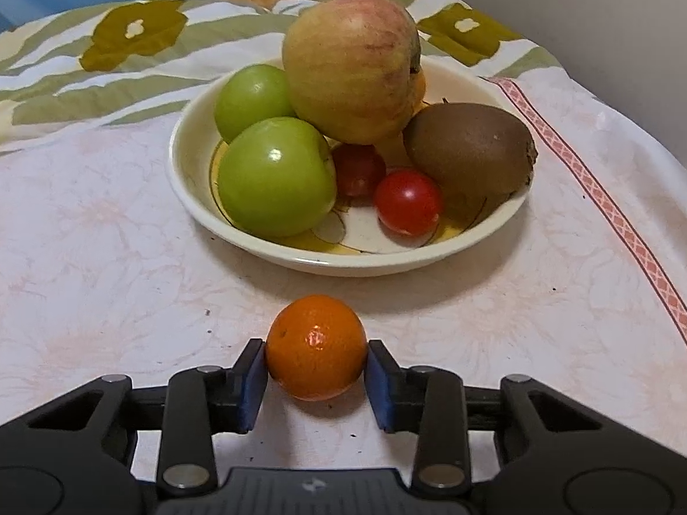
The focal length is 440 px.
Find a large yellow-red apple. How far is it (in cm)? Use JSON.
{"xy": [349, 49], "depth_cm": 16.2}
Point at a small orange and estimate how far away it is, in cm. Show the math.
Location: (317, 341)
Opposite edges: (279, 384), (352, 311)
Span in pixels = √((352 - 279)² + (384 - 311)²) = 103 px
Real span ≈ 3.2 cm
Depth = focal length × real span / span in pixels = 440 × 3.2 / 103 = 13.7 cm
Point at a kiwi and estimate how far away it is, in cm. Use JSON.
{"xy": [475, 149], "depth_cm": 17.7}
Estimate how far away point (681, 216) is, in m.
0.190
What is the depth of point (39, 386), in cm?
16.7
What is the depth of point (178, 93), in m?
0.648
